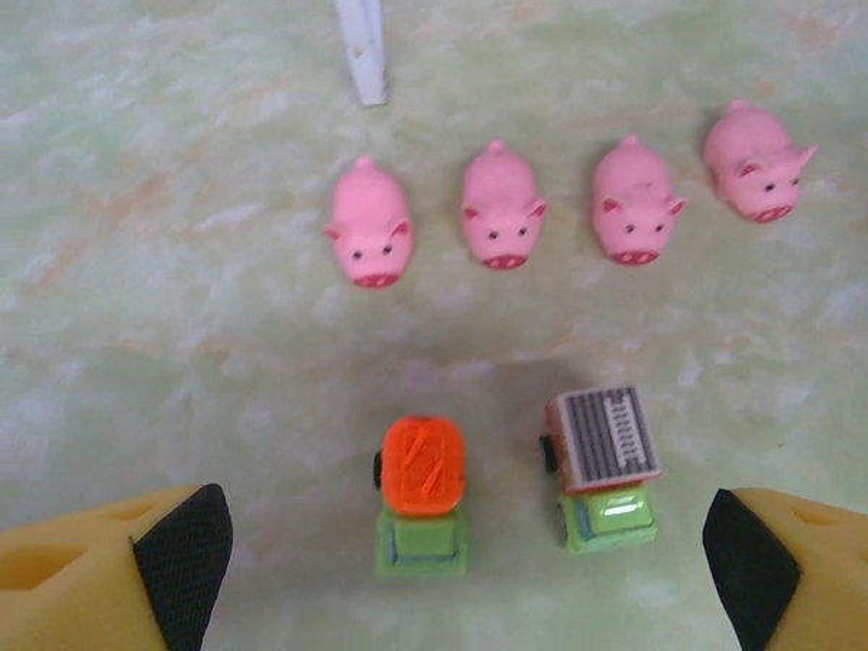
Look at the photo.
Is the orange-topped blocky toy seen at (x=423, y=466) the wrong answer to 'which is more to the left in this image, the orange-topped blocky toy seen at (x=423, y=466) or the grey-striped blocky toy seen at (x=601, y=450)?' no
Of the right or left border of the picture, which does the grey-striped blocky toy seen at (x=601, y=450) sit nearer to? right
